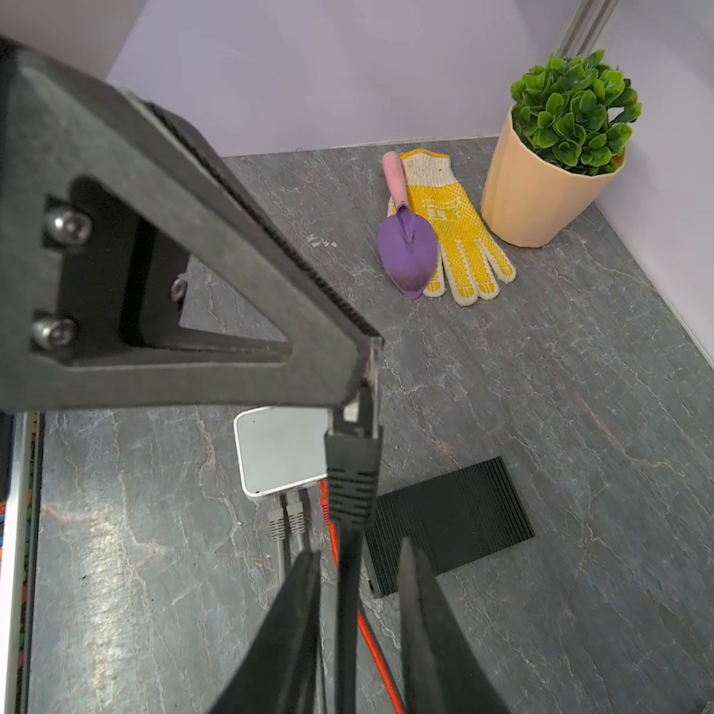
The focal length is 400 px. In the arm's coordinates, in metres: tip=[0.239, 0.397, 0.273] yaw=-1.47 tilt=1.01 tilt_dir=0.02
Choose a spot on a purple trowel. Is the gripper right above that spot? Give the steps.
Purple trowel: at (406, 236)
Going straight down, the gripper lands at: (309, 589)
Gap right in the image ≈ 0.094 m
Gap up in the image ≈ 0.338 m
Image right, in the arm's axes = (cos(yaw), sin(yaw)) = (cos(-1.47), sin(-1.47)) = (0.101, -0.995)
Image up, in the arm's axes = (-sin(yaw), cos(yaw)) = (0.995, 0.101)
Move = gap right × image right + gap up × image up = 0.094 × (0.101, -0.995) + 0.338 × (0.995, 0.101) = (0.346, -0.059) m
Goal = tip + move = (0.239, 0.397) + (0.346, -0.059) = (0.585, 0.338) m
Distance to move = √(0.346² + (-0.059)²) = 0.351 m
Lined up (within 0.02 m)? 0.351 ≥ 0.02, so no
